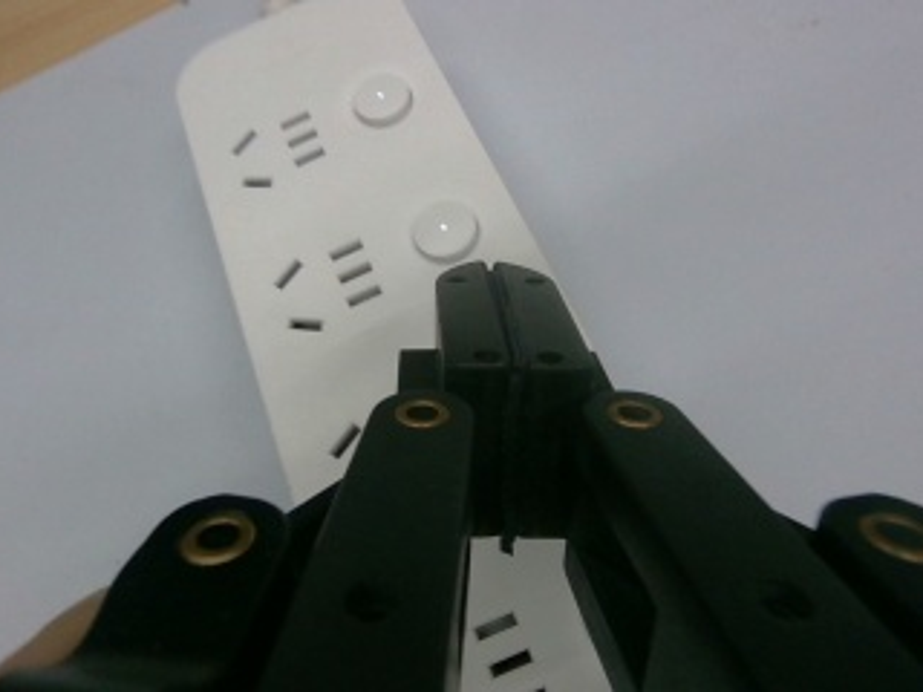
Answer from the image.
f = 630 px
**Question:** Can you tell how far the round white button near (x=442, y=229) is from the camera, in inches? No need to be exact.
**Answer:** 6 in

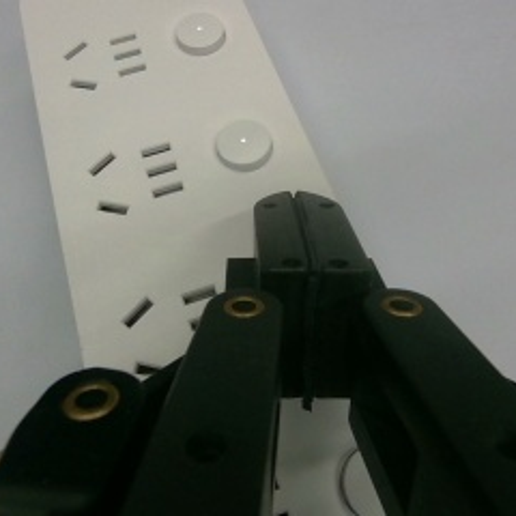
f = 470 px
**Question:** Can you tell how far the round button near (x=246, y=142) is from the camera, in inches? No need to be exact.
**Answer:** 5 in

